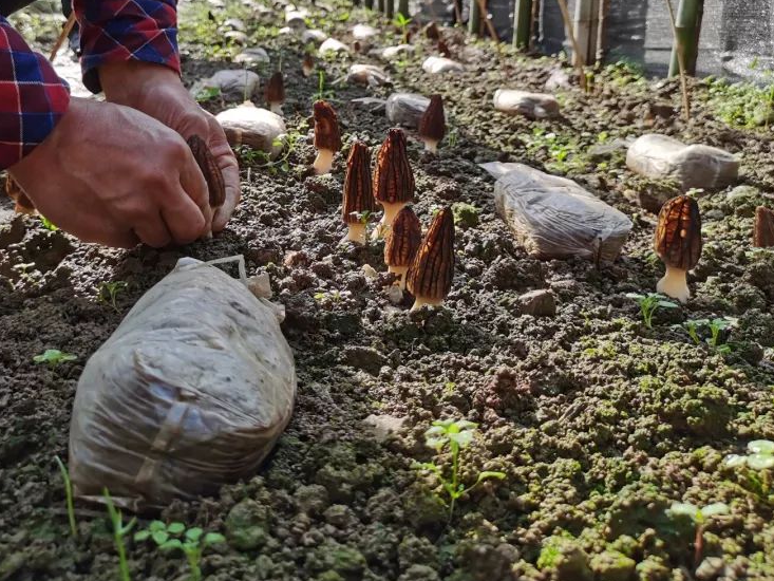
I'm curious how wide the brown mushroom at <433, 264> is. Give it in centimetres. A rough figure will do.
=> Approximately 3 cm.
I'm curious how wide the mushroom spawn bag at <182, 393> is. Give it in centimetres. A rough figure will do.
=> Approximately 12 cm.
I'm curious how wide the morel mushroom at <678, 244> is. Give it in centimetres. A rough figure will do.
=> Approximately 4 cm.
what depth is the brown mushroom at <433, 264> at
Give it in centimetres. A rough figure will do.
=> Looks like 85 cm.
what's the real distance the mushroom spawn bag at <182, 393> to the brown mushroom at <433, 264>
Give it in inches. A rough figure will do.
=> Around 12 in, point to point.
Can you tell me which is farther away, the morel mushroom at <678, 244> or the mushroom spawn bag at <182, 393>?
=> That would be the morel mushroom.
